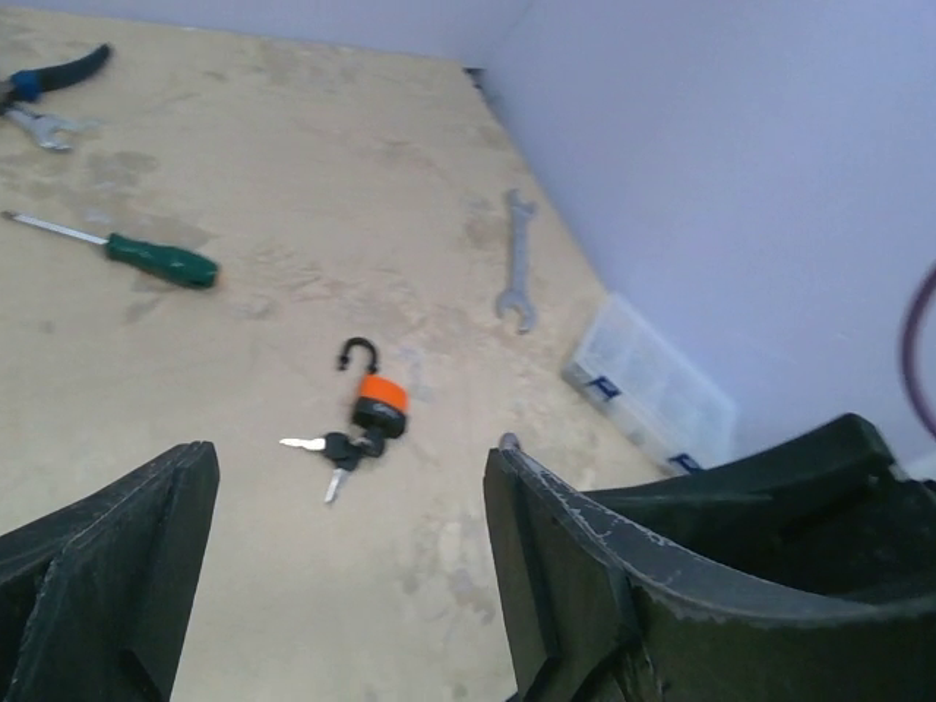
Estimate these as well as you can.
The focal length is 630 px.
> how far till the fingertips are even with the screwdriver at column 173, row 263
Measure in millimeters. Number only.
295
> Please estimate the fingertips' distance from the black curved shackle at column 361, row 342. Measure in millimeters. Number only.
413
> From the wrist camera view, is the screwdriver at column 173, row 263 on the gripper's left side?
yes
